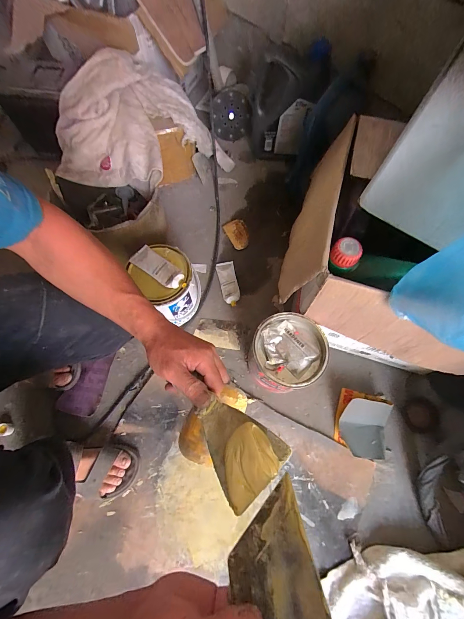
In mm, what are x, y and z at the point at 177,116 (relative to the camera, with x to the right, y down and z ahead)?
(-143, -508, 704)

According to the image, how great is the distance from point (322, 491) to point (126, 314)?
22.09 inches

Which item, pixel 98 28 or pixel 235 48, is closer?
pixel 98 28

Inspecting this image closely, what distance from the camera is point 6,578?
0.222 m

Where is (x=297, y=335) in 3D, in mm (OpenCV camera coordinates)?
(140, 54, 565)

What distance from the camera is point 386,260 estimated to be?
0.445 m

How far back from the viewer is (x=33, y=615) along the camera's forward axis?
251 mm

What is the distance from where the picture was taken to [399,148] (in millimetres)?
359

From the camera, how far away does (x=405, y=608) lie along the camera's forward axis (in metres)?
0.483

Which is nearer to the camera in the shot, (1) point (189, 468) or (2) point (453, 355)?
(2) point (453, 355)

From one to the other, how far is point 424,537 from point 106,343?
732 millimetres

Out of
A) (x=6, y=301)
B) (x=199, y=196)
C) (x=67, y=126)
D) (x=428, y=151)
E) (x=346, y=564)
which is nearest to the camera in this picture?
(x=428, y=151)

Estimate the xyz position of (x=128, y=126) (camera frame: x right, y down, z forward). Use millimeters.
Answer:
(-254, -449, 655)

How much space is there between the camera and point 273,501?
24.0 centimetres

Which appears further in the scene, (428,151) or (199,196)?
(199,196)

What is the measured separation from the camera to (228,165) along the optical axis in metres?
0.892

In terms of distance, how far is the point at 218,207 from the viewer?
0.849 m

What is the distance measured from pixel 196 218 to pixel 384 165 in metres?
0.565

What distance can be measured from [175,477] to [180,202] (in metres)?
0.763

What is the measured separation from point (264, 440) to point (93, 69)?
2.850ft

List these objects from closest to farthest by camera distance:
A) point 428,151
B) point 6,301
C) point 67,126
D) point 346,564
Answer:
point 428,151 < point 6,301 < point 346,564 < point 67,126

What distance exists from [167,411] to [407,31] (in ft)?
3.544

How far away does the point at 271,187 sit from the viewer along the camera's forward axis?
89.9cm
